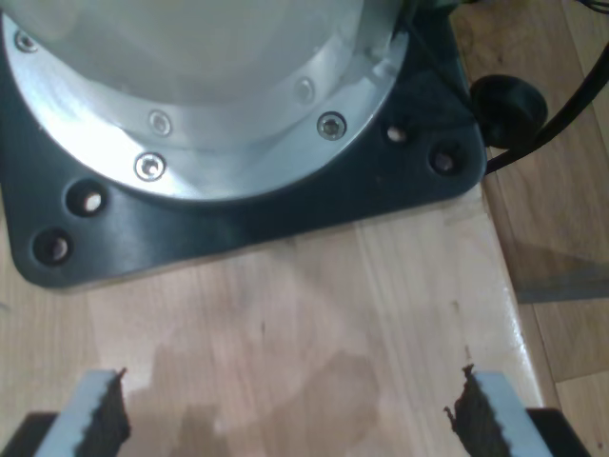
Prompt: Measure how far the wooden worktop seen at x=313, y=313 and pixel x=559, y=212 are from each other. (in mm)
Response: 818

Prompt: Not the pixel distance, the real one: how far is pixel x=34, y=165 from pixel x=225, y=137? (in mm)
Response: 60

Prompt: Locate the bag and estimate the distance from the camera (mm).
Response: No bag in view.

